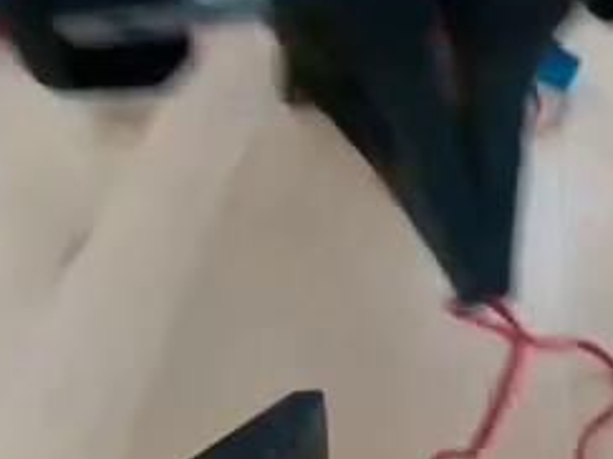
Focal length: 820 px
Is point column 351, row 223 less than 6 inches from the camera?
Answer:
no
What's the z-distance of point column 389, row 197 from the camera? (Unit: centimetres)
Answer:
About 34.8 centimetres.
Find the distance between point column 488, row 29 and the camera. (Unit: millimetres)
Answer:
Maybe 187 millimetres.
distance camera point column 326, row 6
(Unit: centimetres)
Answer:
18.2 centimetres from the camera.
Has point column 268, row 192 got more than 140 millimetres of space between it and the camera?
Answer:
yes
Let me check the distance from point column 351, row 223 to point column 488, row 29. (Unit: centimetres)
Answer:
15.8 centimetres or so.
